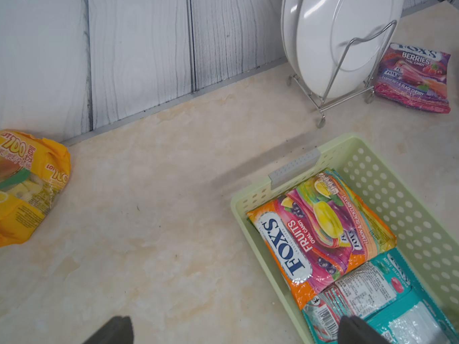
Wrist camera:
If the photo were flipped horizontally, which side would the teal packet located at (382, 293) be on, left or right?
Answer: left
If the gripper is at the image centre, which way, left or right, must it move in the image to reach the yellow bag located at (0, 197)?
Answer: left
